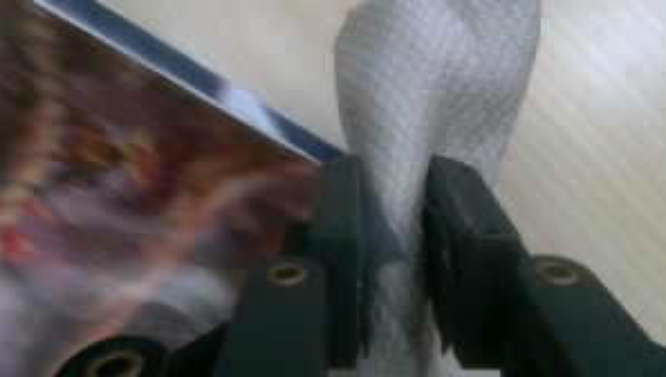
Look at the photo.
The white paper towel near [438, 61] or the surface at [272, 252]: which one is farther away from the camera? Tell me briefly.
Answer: The surface at [272, 252] is the more distant one.
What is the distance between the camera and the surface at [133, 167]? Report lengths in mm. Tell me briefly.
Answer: It's roughly 158 mm from the lens.
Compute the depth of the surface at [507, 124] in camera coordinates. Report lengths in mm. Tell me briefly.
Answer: Roughly 122 mm.
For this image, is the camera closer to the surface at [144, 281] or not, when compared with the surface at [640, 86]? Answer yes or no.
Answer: yes
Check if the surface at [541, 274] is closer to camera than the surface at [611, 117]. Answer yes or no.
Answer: yes
